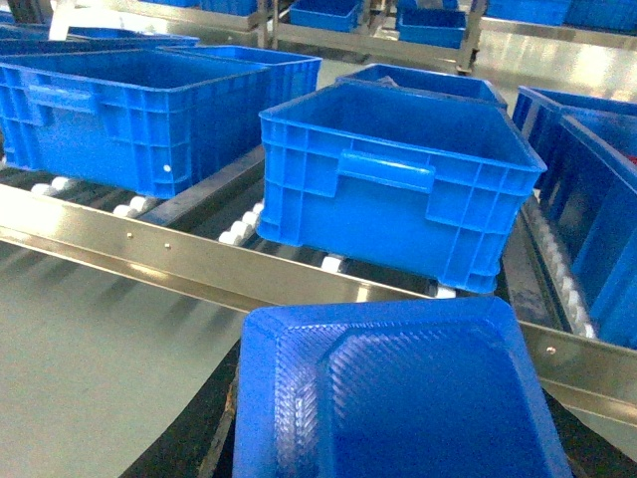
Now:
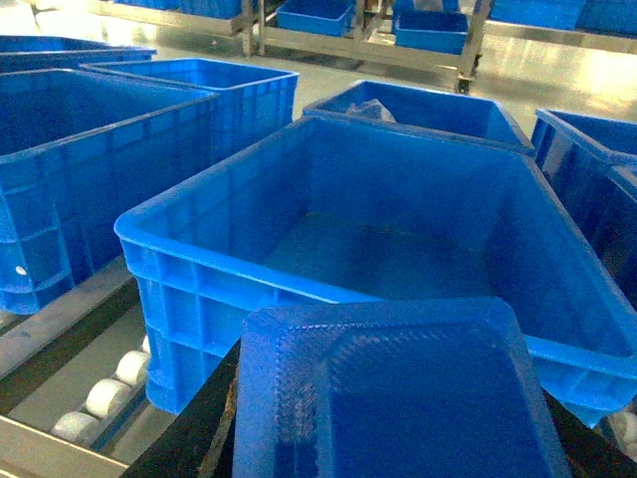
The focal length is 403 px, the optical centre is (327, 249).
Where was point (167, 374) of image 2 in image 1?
[276, 215]
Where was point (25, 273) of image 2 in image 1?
[169, 170]
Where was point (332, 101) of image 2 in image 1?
[354, 76]
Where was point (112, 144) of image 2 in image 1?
[215, 93]
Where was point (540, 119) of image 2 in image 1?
[521, 94]
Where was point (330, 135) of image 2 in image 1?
[357, 96]
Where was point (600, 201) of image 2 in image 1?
[555, 143]
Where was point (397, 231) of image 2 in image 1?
hidden
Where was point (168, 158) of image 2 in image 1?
[240, 111]
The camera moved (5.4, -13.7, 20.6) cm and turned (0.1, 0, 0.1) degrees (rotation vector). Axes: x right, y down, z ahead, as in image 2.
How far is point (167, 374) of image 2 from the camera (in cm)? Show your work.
Same point in image 1: (276, 215)
Lens distortion: small
With the camera's turn undone = (276, 215) rotated by (-0.1, 0, -0.1) degrees = (276, 216)
Disparity in y = 216 - 374 = -158 px
Pixels from centre = 216 - 249 = -33 px
Depth = (focal length · move down - pixels from centre · move ahead) / disparity = (403 · (-13.7) - (-33) · 20.6) / (-158) = (-5521.1 - (-679.8)) / (-158) = -4841.3 / (-158) = 30.6 cm
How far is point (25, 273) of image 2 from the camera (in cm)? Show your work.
Same point in image 1: (169, 170)
Lens distortion: small
With the camera's turn undone = (169, 170) rotated by (-0.1, 0, -0.1) degrees = (169, 171)
Disparity in x = 169 - 25 = 144 px
Pixels from centre = 169 - 327 = -158 px
Depth = (focal length · move right - pixels from centre · move ahead) / disparity = (403 · 5.4 - (-158) · 20.6) / 144 = (2176.2 - (-3254.8)) / 144 = 5431 / 144 = 37.7 cm
